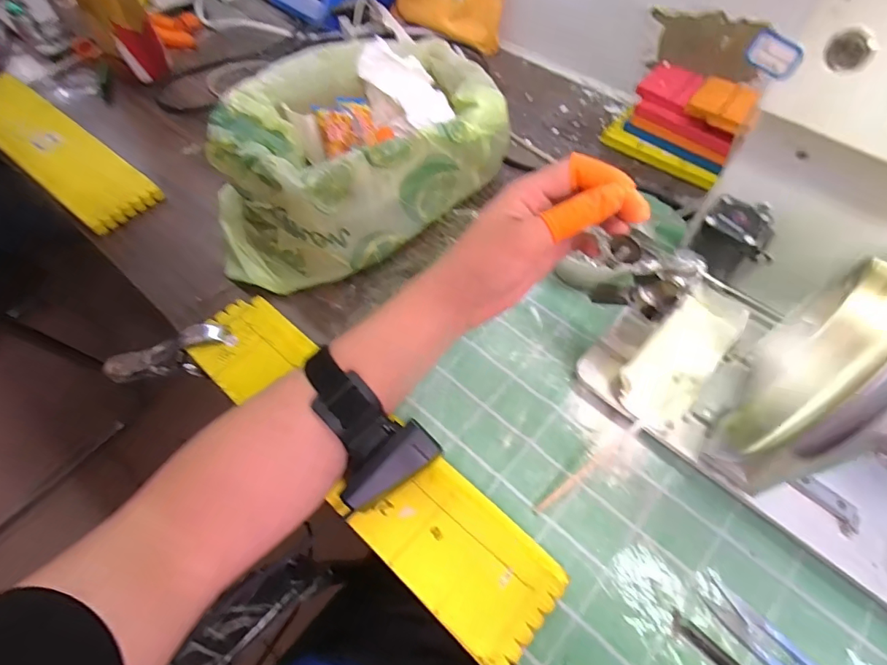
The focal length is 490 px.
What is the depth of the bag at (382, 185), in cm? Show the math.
Endpoints: (204, 145), (509, 145)
Real size ≈ 30.4 cm
Size in pixels = 509 − 204 = 305 px
Distance from the camera = focal length × real size / size in pixels = 490 × 30.4 / 305 = 48.8 cm
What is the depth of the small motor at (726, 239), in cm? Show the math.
Endpoints: (726, 194), (726, 283)
Real size ≈ 7.1 cm
Size in pixels = 283 − 194 = 89 px
Distance from the camera = focal length × real size / size in pixels = 490 × 7.1 / 89 = 39.1 cm
